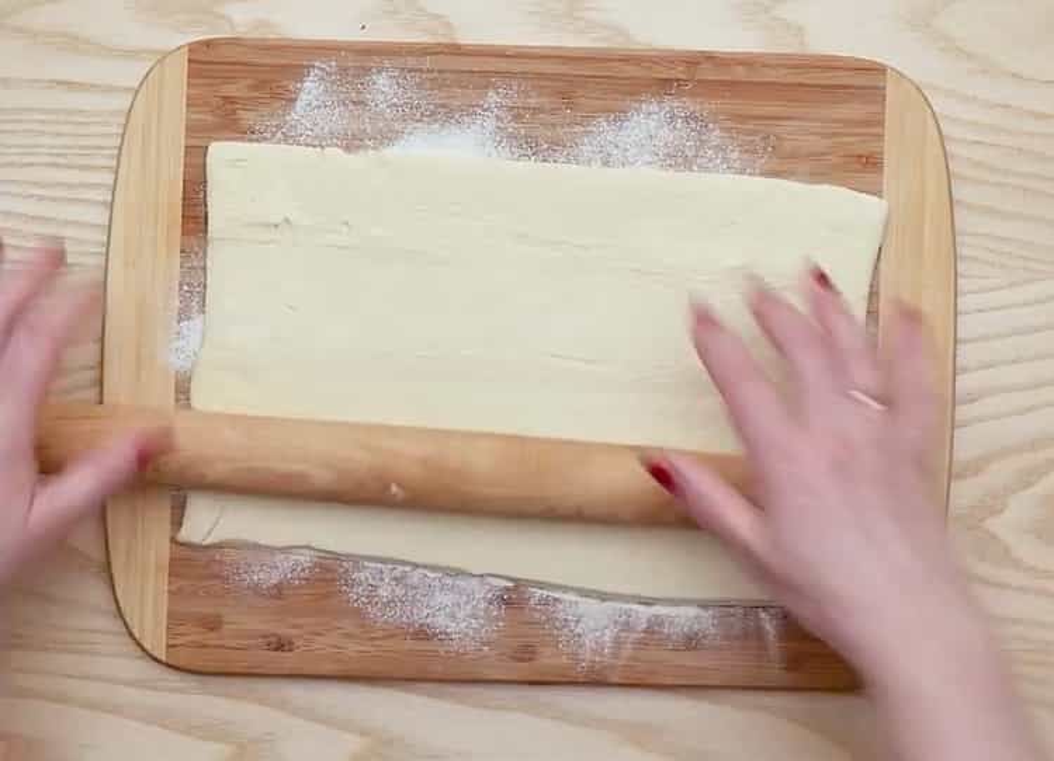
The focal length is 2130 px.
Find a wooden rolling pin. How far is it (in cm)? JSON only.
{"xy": [381, 465], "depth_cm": 96.6}
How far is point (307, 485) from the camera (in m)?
0.97
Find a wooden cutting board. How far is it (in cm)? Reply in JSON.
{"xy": [547, 117], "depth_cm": 102.3}
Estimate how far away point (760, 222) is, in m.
1.01
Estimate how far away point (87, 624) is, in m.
1.01
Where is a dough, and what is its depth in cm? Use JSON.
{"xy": [493, 329], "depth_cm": 100.3}
